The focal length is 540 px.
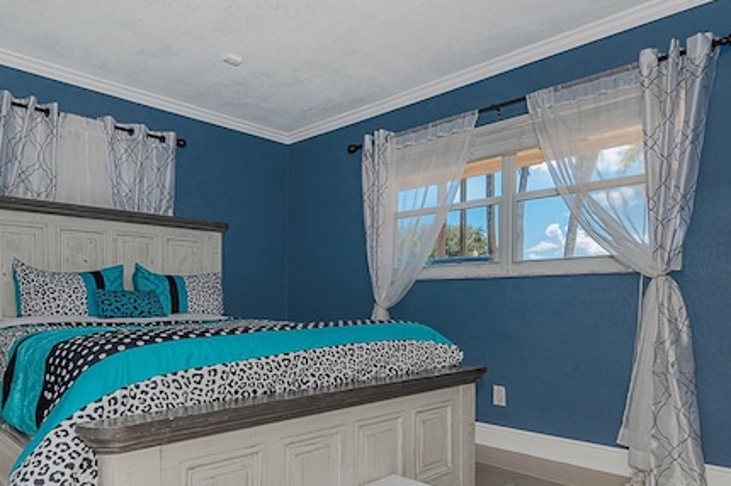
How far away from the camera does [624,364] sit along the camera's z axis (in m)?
3.12

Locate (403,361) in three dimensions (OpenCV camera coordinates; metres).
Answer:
(0.17, 0.53, 2.41)

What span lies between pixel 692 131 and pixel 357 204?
2.42 meters

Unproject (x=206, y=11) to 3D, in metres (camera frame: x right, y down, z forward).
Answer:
(-0.88, -1.27, 2.98)

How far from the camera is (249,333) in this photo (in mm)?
1908

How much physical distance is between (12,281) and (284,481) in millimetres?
2443

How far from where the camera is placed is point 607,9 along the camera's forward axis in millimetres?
3195

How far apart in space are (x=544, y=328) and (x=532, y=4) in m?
1.87

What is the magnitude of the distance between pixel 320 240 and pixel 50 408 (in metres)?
3.34

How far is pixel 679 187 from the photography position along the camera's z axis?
9.61 feet

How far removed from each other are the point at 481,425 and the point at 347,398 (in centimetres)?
200

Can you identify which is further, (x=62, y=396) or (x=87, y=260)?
(x=87, y=260)

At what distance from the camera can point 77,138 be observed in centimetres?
365

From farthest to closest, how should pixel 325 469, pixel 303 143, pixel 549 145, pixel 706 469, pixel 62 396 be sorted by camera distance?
pixel 303 143
pixel 549 145
pixel 706 469
pixel 325 469
pixel 62 396

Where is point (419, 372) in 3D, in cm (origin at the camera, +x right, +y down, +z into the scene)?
(24, 60, 246)

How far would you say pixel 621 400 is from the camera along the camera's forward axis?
10.2ft

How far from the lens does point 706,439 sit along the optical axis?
283 cm

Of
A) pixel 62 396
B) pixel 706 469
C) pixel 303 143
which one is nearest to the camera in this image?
pixel 62 396

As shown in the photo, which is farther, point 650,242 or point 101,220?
point 101,220

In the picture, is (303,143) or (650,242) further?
(303,143)

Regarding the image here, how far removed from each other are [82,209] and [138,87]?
109 centimetres

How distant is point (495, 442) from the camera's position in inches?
142

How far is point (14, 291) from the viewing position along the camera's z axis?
3.15 meters
